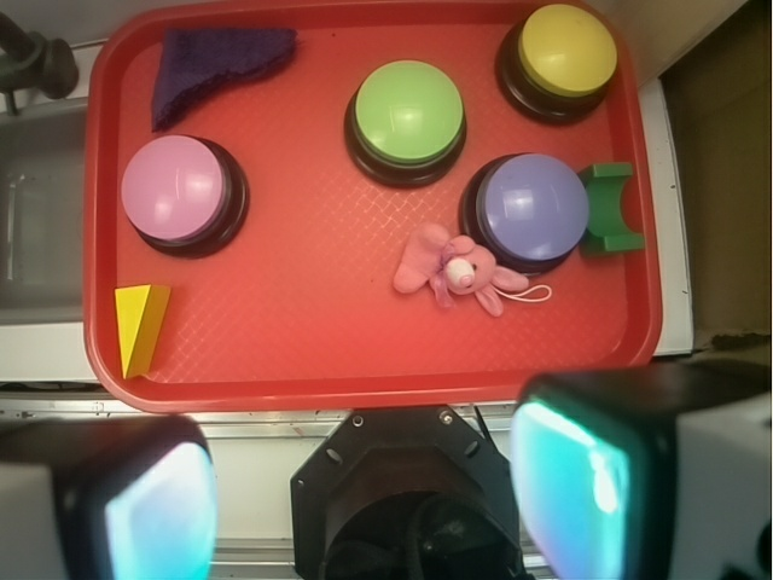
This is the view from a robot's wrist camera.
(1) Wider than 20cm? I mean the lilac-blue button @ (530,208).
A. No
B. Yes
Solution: A.
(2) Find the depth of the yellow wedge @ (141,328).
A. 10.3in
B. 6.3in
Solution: A.
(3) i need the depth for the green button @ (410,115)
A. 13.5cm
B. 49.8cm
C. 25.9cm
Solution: C.
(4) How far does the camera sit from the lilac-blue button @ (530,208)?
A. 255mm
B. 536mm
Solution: A.
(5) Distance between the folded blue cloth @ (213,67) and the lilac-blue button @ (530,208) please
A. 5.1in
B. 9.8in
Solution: B.
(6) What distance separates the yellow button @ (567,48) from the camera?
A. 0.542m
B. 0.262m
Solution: B.
